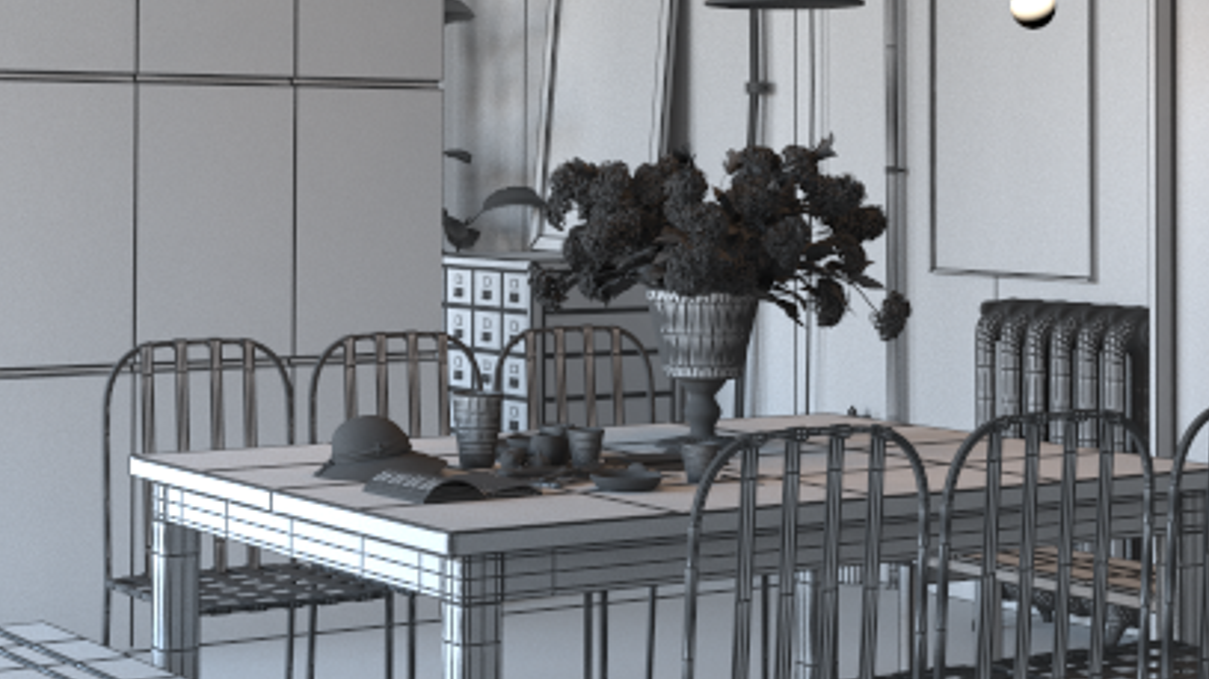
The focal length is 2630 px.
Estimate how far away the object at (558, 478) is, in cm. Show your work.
Edge pixels: (471, 478), (628, 478)
True size ≈ 29.6 cm
Size in pixels = 628 - 471 = 157 px
Distance = focal length × true size / size in pixels = 2630 × 29.6 / 157 = 495.8 cm
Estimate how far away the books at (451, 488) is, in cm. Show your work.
Edge pixels: (364, 485), (536, 486)
True size ≈ 30.4 cm
Size in pixels = √((536 - 364)² + (486 - 485)²) = 172 px
Distance = focal length × true size / size in pixels = 2630 × 30.4 / 172 = 464.8 cm
